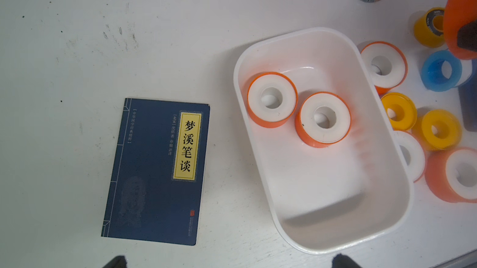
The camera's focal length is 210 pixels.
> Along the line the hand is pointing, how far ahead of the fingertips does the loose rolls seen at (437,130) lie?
224 millimetres in the pointing direction.
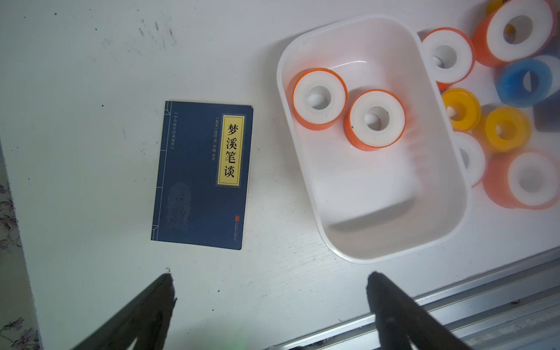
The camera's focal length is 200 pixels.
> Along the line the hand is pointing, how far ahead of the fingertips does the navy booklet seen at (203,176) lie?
177 millimetres in the pointing direction.
